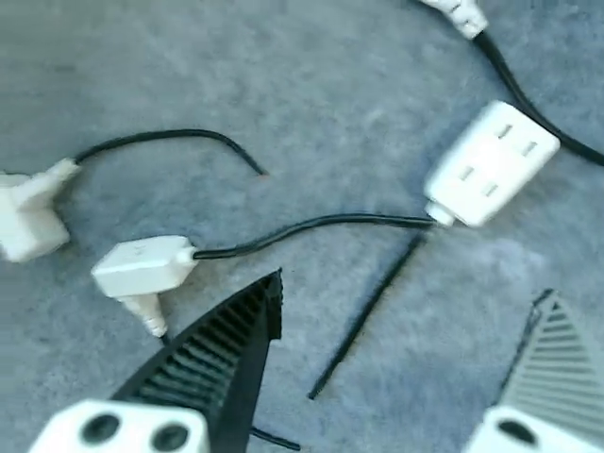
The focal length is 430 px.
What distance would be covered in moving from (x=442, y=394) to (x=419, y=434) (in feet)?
0.096

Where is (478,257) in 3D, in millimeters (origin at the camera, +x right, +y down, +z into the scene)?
(89, 17, 215)

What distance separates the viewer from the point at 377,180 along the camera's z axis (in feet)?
0.719

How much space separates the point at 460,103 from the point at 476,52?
0.023 meters

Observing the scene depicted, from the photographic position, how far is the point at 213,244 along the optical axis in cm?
24.7

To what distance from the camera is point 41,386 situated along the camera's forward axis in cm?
29.6

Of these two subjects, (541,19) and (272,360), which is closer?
(541,19)

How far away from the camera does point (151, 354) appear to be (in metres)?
0.272

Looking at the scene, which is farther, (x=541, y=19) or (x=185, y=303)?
(x=185, y=303)

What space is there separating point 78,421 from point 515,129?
19.0 cm

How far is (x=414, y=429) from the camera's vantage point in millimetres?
244

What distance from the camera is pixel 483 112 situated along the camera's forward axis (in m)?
0.201

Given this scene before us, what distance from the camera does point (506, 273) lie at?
0.703 feet

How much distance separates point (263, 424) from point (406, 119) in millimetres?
199

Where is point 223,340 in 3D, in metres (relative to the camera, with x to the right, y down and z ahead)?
(-0.018, 0.028, 0.101)

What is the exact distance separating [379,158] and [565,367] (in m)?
0.144

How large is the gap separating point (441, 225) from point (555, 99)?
2.97 inches

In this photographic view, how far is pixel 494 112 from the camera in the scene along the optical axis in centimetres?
19.1

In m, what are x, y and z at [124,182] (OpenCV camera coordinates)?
(-0.103, -0.023, 0.249)

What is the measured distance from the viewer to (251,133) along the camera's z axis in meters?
0.228
